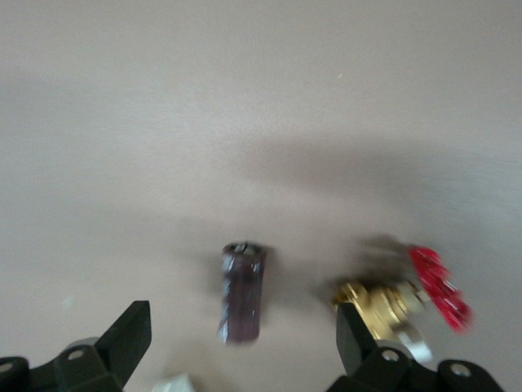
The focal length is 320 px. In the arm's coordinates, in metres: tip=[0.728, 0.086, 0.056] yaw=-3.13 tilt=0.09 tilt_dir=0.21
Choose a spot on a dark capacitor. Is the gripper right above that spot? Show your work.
Dark capacitor: at (243, 292)
Going straight down, the gripper lands at: (253, 289)
Gap right in the picture ~ -0.006 m
Gap up in the picture ~ -0.002 m
Picture right, in the arm's axes = (cos(yaw), sin(yaw)) = (cos(-3.13), sin(-3.13)) = (-1.000, -0.012)
Picture up, in the arm's axes = (-sin(yaw), cos(yaw)) = (0.012, -1.000)
Move = gap right * picture right + gap up * picture up = -0.006 * (-1.000, -0.012) + (-0.002) * (0.012, -1.000) = (0.006, 0.002) m
New position = tip + move = (0.728, 0.086) + (0.006, 0.002) = (0.734, 0.088) m
Distance to move = sqrt(0.006**2 + 0.002**2) = 0.006 m
Lined up (within 0.02 m)? 0.006 < 0.02, so yes
